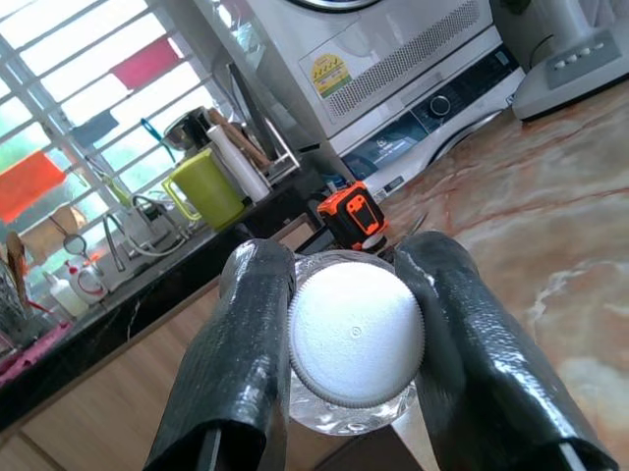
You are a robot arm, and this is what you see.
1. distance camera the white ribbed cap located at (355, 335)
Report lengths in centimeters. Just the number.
7.9
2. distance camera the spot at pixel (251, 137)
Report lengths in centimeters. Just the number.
108.7
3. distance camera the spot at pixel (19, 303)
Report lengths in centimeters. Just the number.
129.7
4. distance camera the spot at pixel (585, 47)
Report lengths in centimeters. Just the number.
66.8
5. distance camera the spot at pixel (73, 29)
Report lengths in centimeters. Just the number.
134.4
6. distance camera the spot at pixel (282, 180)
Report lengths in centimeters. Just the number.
110.0
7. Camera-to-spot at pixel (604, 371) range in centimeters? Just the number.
23.2
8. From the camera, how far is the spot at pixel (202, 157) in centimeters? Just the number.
106.5
